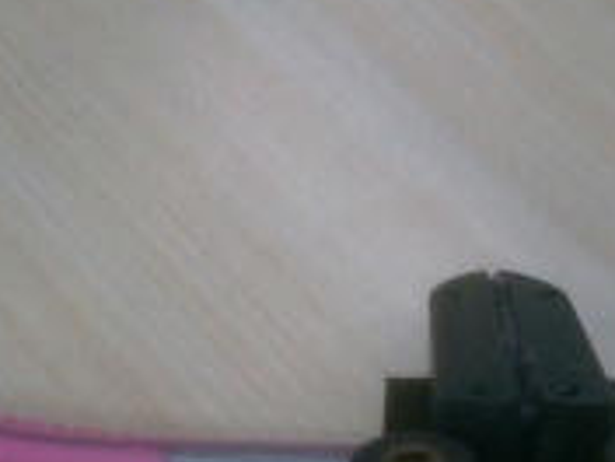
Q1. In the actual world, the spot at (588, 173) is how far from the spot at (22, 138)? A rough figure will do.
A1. 10 centimetres

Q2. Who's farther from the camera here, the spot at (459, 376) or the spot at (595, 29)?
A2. The spot at (595, 29)

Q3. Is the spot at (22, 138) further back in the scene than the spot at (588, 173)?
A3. Yep

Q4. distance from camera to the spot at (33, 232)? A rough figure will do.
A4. 14 centimetres

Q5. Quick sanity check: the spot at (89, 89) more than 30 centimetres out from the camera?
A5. Nope

